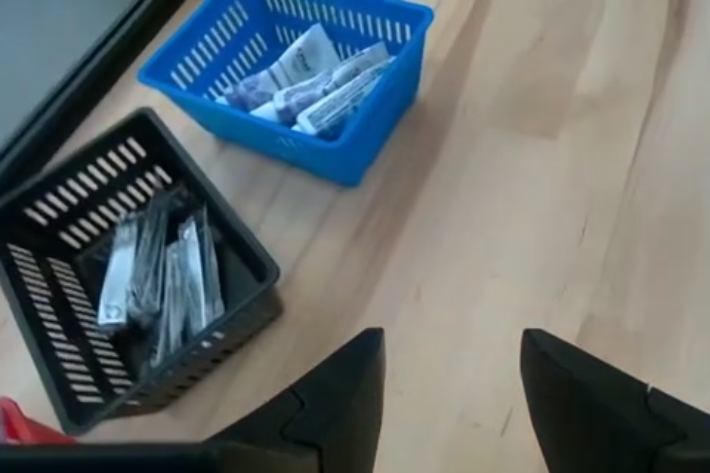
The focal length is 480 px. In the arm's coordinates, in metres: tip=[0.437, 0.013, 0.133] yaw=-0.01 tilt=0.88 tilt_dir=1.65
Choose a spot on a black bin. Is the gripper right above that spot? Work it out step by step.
Black bin: pixel (123, 290)
Going straight down, the gripper lands at: (468, 455)
Gap right in the image ~ -0.191 m
Gap up in the image ~ 0.091 m
Image right, in the arm's axes = (cos(yaw), sin(yaw)) = (cos(-0.01), sin(-0.01)) = (1.000, -0.010)
Image up, in the arm's axes = (-sin(yaw), cos(yaw)) = (0.010, 1.000)
Move = gap right * image right + gap up * image up = -0.191 * (1.000, -0.010) + 0.091 * (0.010, 1.000) = (-0.190, 0.093) m
Target = tip + move = (0.437, 0.013) + (-0.190, 0.093) = (0.247, 0.106) m
Length of the move = sqrt((-0.190)**2 + 0.093**2) = 0.212 m
Lined up (within 0.02 m)? 0.212 >= 0.02, so no
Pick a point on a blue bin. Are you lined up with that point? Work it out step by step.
Blue bin: pixel (309, 73)
Going straight down, the gripper lands at: (468, 455)
Gap right in the image ~ -0.092 m
Gap up in the image ~ 0.247 m
Image right, in the arm's axes = (cos(yaw), sin(yaw)) = (cos(-0.01), sin(-0.01)) = (1.000, -0.010)
Image up, in the arm's axes = (-sin(yaw), cos(yaw)) = (0.010, 1.000)
Move = gap right * image right + gap up * image up = -0.092 * (1.000, -0.010) + 0.247 * (0.010, 1.000) = (-0.090, 0.248) m
Target = tip + move = (0.437, 0.013) + (-0.090, 0.248) = (0.347, 0.261) m
Length of the move = sqrt((-0.090)**2 + 0.248**2) = 0.264 m
Lined up (within 0.02 m)? 0.264 >= 0.02, so no
